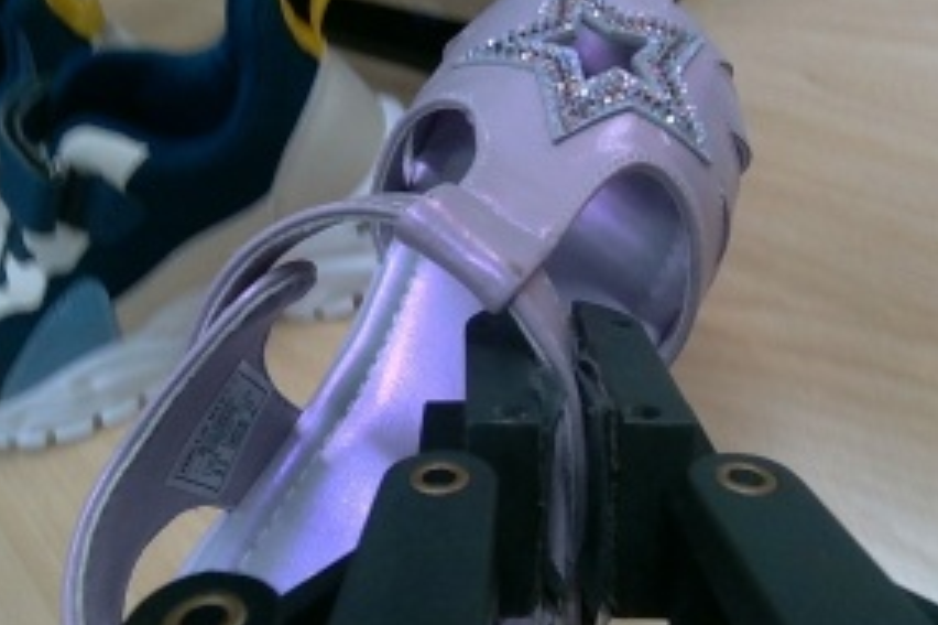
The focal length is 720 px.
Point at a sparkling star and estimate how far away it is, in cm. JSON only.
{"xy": [609, 54], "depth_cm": 14.7}
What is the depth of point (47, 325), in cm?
23.8
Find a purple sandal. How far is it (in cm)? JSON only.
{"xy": [563, 157], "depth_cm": 11.6}
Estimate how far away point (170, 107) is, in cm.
25.6
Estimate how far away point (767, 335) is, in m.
0.211
